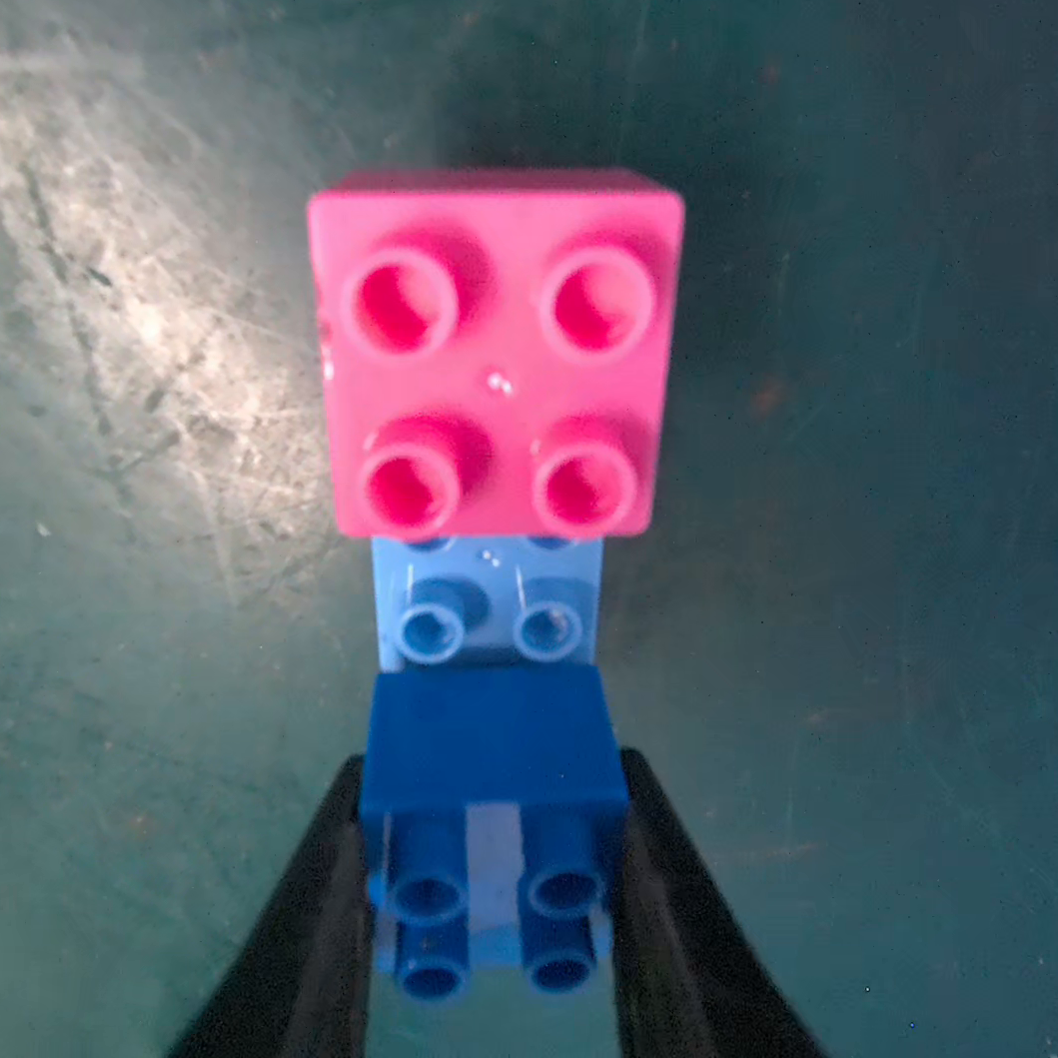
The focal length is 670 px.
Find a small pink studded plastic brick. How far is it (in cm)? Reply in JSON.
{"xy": [495, 281], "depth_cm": 6.1}
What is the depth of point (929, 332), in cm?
10.4
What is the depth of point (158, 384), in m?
0.103
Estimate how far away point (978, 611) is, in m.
0.125
